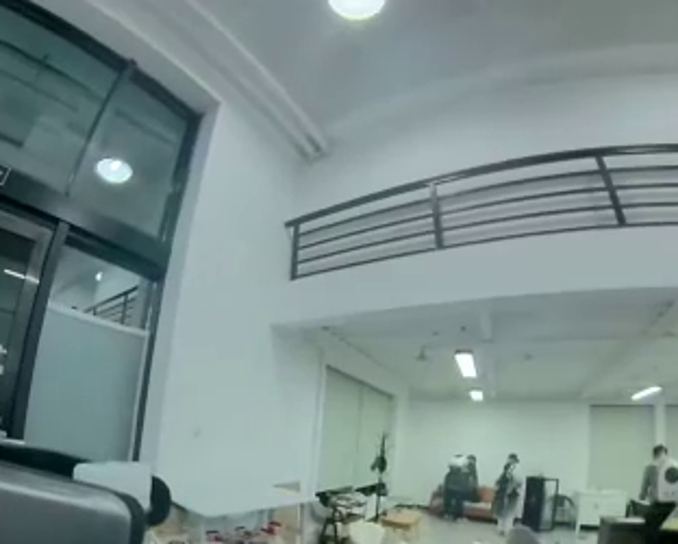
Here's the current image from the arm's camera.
Input: Checking: how far is point (520,394) from my camera right now?
[1] 6.05 m [2] 4.26 m [3] 2.11 m [4] 3.00 m
Output: 1
Input: Please tell me whether point (535,431) or point (337,455) is farther from the camera.
[1] point (535,431) [2] point (337,455)
Output: 1
Input: How far does point (335,310) lie from the point of view of this shot?
[1] 4.84 m [2] 1.88 m [3] 3.02 m [4] 1.17 m
Output: 3
Input: Which lies at a shorter distance from the camera: point (266,320) or point (246,444)?
[1] point (266,320) [2] point (246,444)
Output: 2
Input: what's the real distance point (335,310) to point (246,444)
[1] 3.63 m [2] 1.51 m [3] 5.64 m [4] 2.34 m
Output: 2
